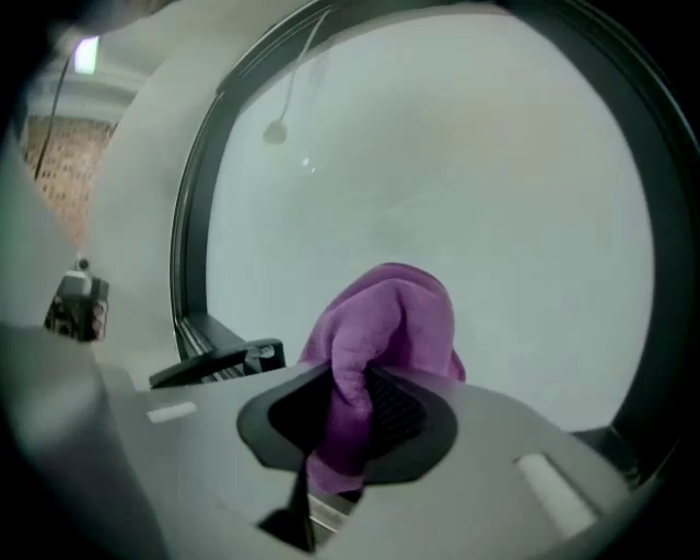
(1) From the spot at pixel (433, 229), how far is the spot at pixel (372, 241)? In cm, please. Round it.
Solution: About 5 cm.
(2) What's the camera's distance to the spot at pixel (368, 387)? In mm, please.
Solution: About 90 mm.
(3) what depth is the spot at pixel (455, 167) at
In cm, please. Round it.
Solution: About 11 cm.
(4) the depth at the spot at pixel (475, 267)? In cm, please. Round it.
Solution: About 11 cm.
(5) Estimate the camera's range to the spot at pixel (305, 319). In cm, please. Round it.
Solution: About 19 cm.
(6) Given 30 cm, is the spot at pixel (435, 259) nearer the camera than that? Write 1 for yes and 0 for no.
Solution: 1
